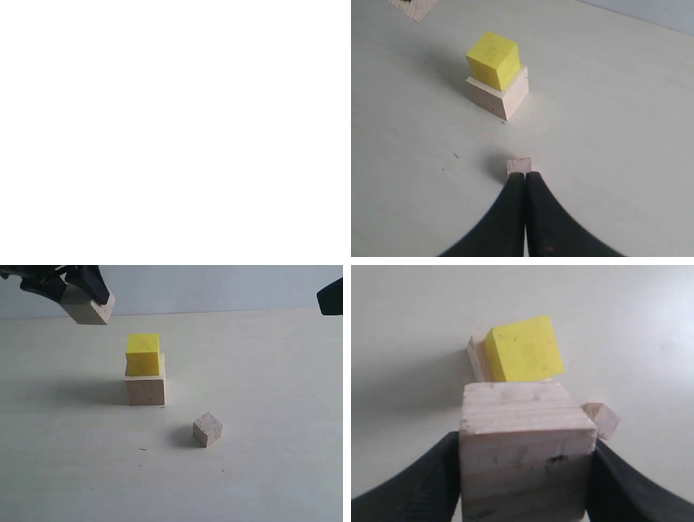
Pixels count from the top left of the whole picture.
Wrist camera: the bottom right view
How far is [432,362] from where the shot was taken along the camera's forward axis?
358mm

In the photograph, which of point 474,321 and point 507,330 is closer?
point 507,330

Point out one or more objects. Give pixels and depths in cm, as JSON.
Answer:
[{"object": "yellow cube", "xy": [523, 349], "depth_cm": 25.1}]

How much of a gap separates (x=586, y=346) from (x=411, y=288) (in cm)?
27.1

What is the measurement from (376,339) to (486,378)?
0.524 feet

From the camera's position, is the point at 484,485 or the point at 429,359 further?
the point at 429,359

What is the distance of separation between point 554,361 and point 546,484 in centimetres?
19.2

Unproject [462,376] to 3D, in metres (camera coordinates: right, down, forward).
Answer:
(-0.082, -0.008, 0.369)

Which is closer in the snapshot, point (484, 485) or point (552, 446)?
point (484, 485)

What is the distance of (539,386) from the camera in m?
0.129

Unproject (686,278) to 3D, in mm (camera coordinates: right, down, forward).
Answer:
(308, -193, 495)

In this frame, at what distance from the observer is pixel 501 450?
9.2 centimetres

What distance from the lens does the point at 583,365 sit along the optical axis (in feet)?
1.391

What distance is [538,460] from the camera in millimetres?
95

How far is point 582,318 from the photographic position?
0.428 metres

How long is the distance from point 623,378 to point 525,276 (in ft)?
0.750

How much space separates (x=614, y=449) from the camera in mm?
432

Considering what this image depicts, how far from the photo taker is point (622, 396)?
0.442m
